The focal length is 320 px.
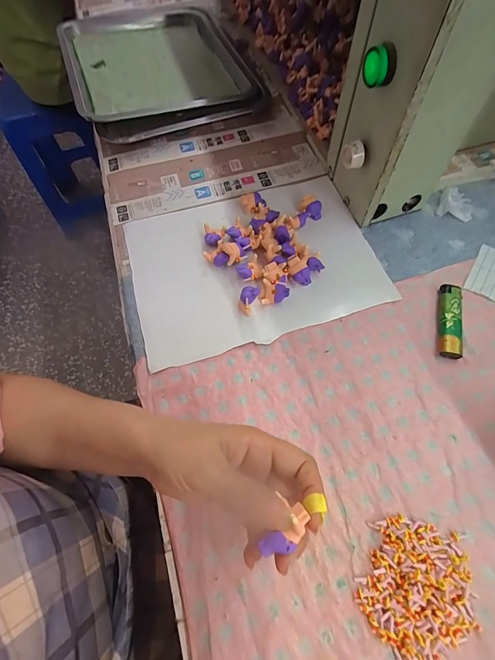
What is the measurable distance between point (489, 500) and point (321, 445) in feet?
0.451

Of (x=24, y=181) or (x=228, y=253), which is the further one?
(x=24, y=181)

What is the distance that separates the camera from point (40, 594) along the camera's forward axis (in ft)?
0.644

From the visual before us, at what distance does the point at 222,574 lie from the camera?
24.4 cm

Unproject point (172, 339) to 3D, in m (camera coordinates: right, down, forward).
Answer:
(-0.077, 0.009, 0.331)

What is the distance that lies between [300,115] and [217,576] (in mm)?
581

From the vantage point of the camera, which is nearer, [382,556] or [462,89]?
[382,556]

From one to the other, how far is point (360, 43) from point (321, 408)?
35.6cm

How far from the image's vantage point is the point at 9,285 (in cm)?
137.0

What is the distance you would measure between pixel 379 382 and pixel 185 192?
1.130ft

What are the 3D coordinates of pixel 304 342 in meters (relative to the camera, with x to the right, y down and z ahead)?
(0.058, 0.013, 0.326)

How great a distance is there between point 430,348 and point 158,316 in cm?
28.2

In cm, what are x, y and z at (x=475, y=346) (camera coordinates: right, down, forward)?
(22.4, 1.6, 31.6)

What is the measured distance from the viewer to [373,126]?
33.4cm

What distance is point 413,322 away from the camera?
334mm

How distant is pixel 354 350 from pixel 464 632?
21.7 cm

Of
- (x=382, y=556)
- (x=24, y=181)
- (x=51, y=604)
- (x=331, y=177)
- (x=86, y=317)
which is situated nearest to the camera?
(x=51, y=604)

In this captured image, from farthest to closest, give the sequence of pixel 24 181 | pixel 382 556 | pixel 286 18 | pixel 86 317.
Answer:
pixel 24 181 > pixel 86 317 > pixel 286 18 > pixel 382 556

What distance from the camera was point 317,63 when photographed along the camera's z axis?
19.95 inches

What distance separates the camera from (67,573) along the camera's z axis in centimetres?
22.6

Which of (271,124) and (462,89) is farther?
(271,124)

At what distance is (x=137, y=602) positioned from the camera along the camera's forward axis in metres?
0.337

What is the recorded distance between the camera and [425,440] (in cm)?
28.3
